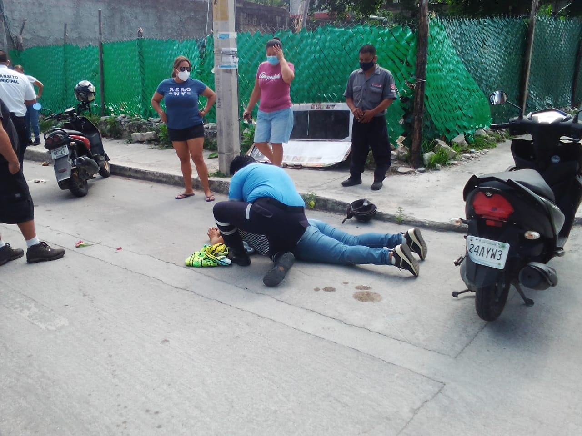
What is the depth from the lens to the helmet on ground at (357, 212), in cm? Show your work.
Edge pixels: (342, 223), (376, 206)
Physical size across the line of sight ≈ 41.7 cm
Size in the image = sqrt((376 - 342)^2 + (223 - 206)^2) = 38 px
Focal length ≈ 520 px
Distance = focal length * physical size / size in the image = 520 * 41.7 / 38 = 570.6 cm
